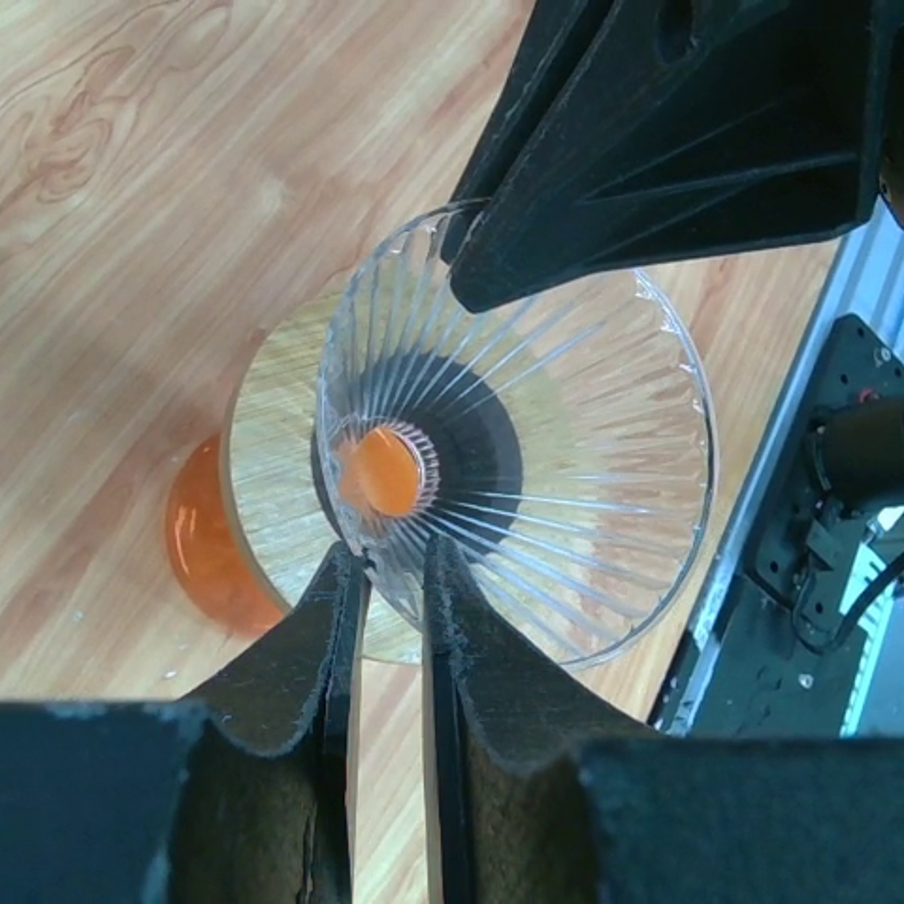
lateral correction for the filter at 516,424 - right
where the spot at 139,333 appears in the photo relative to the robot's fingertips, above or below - above
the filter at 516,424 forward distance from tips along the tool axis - 0.056m
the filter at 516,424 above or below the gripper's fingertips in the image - above
